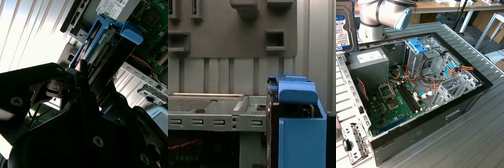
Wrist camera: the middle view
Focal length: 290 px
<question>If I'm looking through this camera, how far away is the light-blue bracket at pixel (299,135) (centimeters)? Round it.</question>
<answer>12 cm</answer>
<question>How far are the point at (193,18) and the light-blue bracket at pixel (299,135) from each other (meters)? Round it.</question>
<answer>0.36 m</answer>
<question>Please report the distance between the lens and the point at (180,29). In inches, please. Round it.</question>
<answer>18 in</answer>
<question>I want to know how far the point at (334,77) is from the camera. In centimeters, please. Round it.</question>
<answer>47 cm</answer>
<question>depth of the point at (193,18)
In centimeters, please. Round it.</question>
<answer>44 cm</answer>
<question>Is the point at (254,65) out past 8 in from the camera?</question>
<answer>Yes</answer>
